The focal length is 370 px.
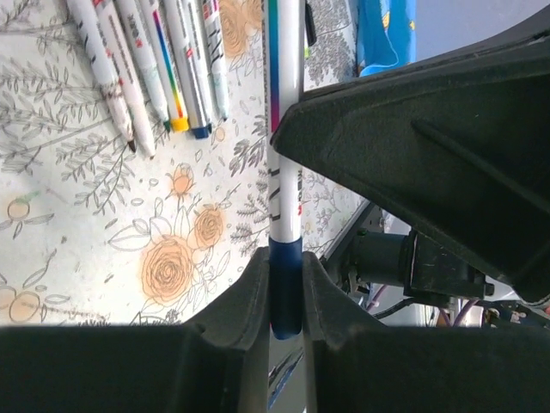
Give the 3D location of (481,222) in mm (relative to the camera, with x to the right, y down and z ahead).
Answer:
(61, 5, 106)

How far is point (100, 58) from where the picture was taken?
17.7 cm

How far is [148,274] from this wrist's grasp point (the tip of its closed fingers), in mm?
104

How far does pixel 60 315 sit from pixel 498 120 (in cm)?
19.2

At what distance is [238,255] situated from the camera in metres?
0.282

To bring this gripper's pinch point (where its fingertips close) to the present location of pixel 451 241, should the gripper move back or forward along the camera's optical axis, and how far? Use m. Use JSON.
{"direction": "back", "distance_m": 0.046}

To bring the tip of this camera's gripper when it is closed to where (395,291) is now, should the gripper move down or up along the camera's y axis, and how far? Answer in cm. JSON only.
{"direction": "down", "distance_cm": 10.7}

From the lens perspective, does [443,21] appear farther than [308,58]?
Yes

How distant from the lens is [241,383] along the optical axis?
5.4 centimetres

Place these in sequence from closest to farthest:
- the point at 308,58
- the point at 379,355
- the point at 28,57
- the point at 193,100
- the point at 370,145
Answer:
the point at 379,355
the point at 370,145
the point at 28,57
the point at 193,100
the point at 308,58

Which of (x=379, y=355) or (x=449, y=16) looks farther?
(x=449, y=16)

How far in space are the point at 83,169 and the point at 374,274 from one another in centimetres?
33.9

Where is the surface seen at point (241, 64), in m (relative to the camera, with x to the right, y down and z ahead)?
(-0.024, -0.104, 0.274)

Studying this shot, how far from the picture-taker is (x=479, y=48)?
0.099 m

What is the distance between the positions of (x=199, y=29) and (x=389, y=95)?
6.95 inches

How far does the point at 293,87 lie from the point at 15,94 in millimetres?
129

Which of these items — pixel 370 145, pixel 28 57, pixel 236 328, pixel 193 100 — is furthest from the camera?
pixel 193 100

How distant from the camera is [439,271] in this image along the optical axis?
1.209 ft

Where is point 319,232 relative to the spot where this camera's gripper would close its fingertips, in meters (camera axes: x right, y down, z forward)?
(0.041, 0.008, 0.242)

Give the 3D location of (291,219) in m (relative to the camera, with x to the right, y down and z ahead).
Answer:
(0.005, 0.004, 0.111)

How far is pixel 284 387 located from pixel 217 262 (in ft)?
0.514

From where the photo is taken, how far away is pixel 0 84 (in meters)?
0.153

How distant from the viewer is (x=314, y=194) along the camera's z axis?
380mm

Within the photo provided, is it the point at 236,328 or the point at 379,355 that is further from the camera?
the point at 236,328

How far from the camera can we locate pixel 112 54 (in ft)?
0.600

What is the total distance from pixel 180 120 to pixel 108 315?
0.113 metres

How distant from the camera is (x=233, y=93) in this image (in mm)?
269
